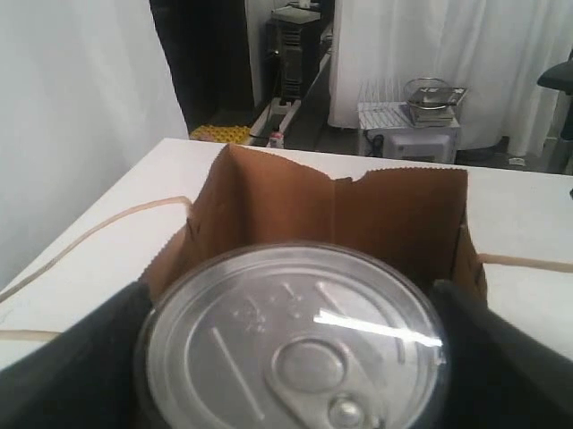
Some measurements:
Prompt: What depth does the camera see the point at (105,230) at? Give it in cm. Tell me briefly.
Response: The point at (105,230) is at a depth of 61.5 centimeters.

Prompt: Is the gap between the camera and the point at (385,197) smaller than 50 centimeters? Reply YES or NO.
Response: YES.

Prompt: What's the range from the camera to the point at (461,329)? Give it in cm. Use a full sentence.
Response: The picture puts the point at (461,329) at a depth of 8.7 centimeters.

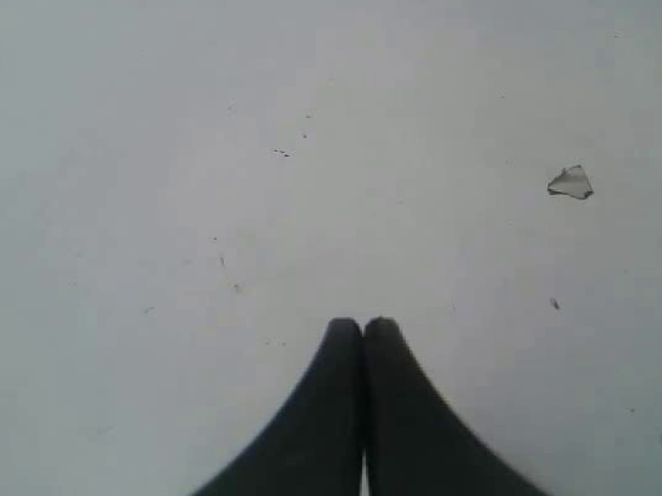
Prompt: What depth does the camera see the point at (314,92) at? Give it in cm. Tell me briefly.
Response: The point at (314,92) is at a depth of 34.0 centimeters.

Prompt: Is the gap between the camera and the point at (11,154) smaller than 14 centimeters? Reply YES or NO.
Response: NO.

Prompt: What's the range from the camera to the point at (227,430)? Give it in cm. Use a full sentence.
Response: The picture puts the point at (227,430) at a depth of 22.8 centimeters.

